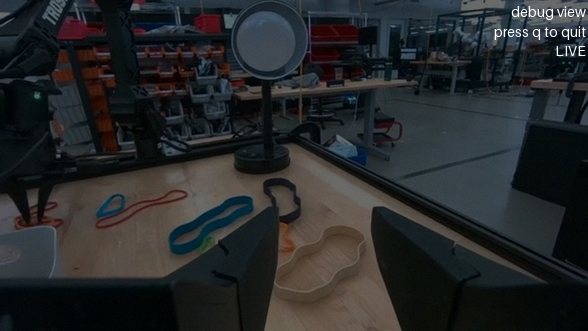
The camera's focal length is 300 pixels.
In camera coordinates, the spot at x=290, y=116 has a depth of 3.53 m.
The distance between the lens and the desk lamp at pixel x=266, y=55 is 0.49 m.
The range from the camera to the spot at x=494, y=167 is 2.58 m.
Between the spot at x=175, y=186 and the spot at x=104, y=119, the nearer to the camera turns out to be the spot at x=175, y=186.
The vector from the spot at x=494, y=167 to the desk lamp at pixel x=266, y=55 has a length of 2.75 m.
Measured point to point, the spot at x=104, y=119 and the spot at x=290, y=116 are 1.89 m apart.
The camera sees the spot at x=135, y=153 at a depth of 0.71 m.
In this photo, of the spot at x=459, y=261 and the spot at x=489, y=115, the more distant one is the spot at x=489, y=115.
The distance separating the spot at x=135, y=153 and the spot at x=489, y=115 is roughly 4.83 m.
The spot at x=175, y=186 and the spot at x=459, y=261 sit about 0.58 m from each other.
